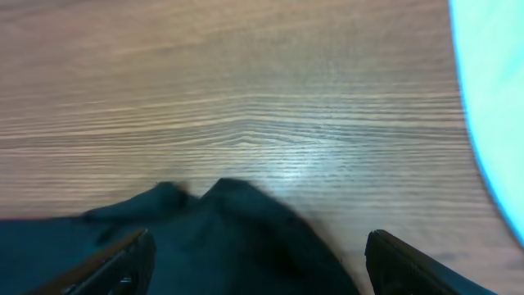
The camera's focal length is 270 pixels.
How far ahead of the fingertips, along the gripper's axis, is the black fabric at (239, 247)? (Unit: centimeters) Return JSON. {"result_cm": 7.5}
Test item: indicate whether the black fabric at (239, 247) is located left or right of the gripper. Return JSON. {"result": "left"}
